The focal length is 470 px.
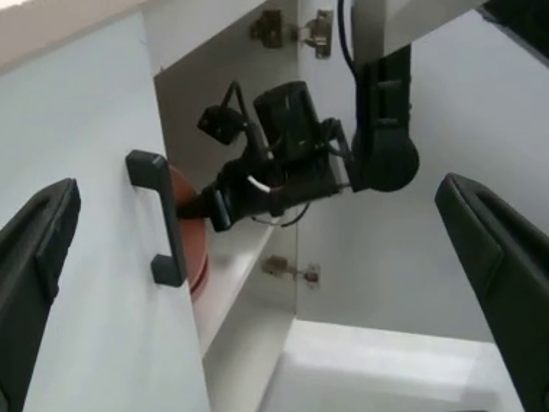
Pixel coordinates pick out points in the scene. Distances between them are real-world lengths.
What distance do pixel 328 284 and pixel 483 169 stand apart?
312 millimetres

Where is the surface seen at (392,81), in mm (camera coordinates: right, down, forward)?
(114, -121, 476)

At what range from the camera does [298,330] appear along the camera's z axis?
907mm

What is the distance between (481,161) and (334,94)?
0.220m

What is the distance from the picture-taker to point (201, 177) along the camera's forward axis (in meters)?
0.663

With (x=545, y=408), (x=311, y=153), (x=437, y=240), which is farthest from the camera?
(x=437, y=240)

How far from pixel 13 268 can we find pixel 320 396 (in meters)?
0.789

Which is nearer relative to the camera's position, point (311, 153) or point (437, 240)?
point (311, 153)

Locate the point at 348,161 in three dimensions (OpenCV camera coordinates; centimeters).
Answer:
(7.5, -4.6, 49.6)

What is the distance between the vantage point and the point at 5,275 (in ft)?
0.283

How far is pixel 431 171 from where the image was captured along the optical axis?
0.682 m

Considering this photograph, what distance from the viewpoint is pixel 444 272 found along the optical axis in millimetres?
776

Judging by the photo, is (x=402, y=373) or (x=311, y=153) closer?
(x=311, y=153)

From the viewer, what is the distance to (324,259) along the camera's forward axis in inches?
31.69

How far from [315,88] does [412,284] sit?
374mm

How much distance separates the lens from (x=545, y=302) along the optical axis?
8.9cm

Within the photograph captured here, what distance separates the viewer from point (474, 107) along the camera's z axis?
0.624 meters

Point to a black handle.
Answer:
(175, 232)
